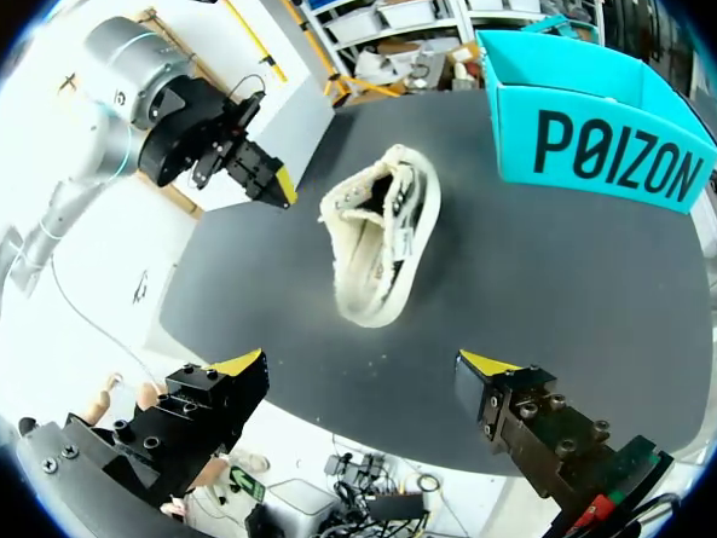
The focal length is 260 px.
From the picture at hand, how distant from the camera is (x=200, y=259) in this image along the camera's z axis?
1.828ft

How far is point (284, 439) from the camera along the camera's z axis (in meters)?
0.97

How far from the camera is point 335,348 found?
12.29 inches

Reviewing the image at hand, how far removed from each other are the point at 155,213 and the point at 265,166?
1390 mm

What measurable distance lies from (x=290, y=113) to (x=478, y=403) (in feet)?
1.83

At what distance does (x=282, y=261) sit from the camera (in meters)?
0.42

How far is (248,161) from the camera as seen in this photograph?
22.1 cm

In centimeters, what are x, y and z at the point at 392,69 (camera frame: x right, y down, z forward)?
(30.6, -186.5, 184.6)

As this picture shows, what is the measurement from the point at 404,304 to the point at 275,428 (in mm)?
1136

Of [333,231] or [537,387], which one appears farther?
[333,231]

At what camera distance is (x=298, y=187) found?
496mm

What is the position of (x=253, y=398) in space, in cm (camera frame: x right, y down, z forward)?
(-4.4, 5.4, 9.0)

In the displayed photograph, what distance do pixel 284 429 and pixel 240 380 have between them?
1.19 m

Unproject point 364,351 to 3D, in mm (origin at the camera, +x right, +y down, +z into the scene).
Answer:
(7, 98, 296)

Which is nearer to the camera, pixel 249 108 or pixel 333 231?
pixel 249 108

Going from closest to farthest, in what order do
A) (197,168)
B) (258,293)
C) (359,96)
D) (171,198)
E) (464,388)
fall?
1. (464,388)
2. (197,168)
3. (258,293)
4. (171,198)
5. (359,96)

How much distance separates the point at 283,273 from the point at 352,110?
0.46 meters

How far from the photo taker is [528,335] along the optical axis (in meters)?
0.22

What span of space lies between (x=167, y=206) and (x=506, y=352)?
1628mm

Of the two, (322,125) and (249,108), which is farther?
(322,125)

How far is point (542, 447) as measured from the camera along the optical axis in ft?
0.13

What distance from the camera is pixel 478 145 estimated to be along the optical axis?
357 millimetres

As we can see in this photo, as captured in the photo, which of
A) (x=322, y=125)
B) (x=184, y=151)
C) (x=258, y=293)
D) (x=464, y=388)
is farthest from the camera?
(x=322, y=125)
